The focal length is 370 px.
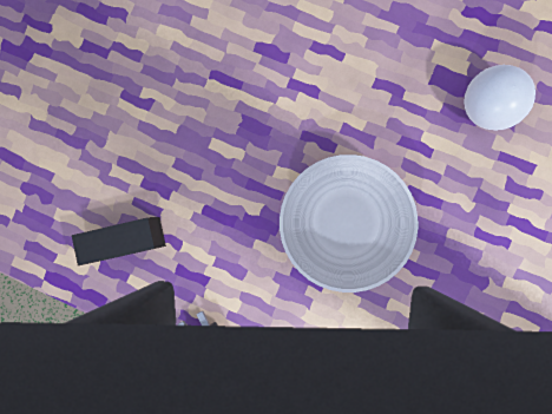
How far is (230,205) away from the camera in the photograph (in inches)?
15.14

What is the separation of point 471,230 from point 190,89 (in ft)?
1.046

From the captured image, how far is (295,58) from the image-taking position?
0.376 m

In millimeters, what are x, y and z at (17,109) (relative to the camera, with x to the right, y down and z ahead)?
(-278, -106, 421)

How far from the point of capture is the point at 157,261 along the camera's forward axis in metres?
0.396

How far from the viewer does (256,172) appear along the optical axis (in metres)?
0.381

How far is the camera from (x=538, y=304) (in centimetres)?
33.8

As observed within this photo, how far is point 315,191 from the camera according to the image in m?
0.359

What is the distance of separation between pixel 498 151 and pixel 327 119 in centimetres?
17.1

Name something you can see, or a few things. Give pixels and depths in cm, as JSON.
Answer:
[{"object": "ball", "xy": [499, 97], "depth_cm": 29.5}, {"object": "block", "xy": [118, 241], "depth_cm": 37.4}, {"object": "bowl", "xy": [348, 223], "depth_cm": 36.2}]

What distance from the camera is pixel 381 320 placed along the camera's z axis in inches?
14.19

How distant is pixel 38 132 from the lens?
417 mm

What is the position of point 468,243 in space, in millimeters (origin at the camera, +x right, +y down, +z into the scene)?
(190, 36, 348)
